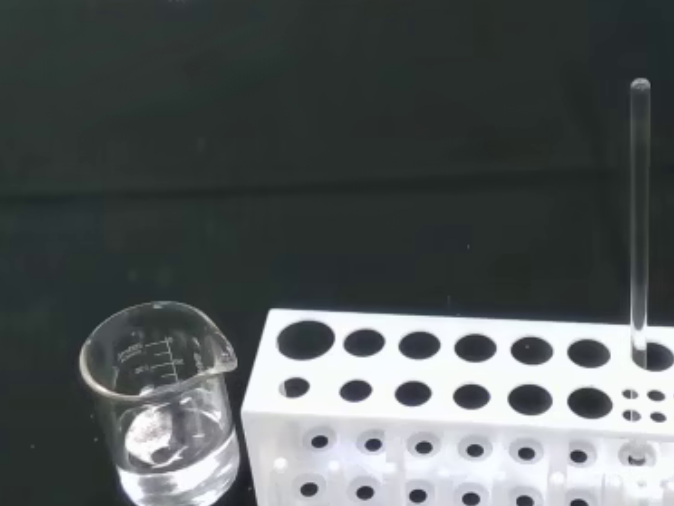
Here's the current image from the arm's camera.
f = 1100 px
Query: The rod seen at column 636, row 225 is less than 1100 millimeters from camera, true? True or false?
Result: true
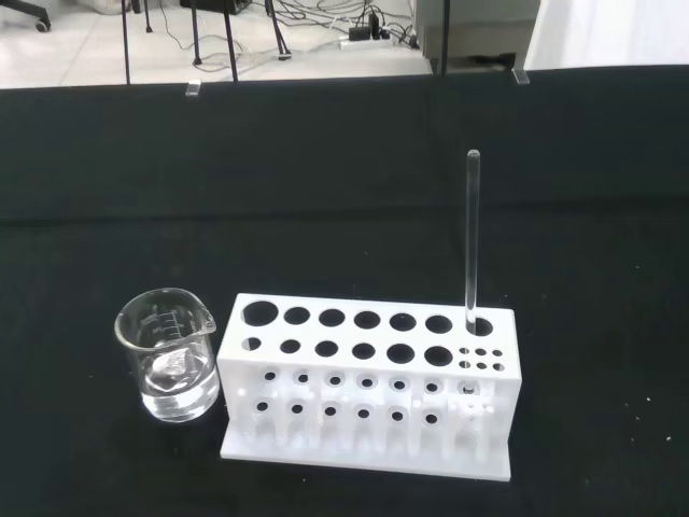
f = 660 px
Query: The white test tube rack seen at column 366, row 388 is less than 870 millimeters from camera, true? True or false?
Result: true
